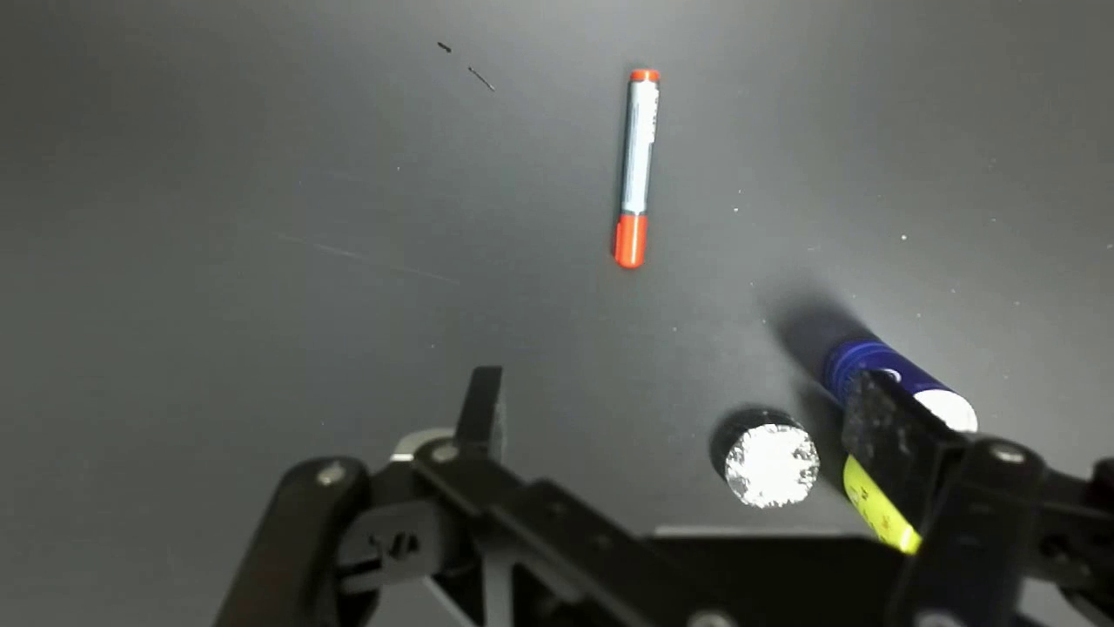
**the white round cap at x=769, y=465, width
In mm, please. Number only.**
70

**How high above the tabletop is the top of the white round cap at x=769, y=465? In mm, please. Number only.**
24

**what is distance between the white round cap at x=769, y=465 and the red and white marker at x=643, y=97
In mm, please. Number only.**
287

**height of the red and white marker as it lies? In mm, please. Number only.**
16

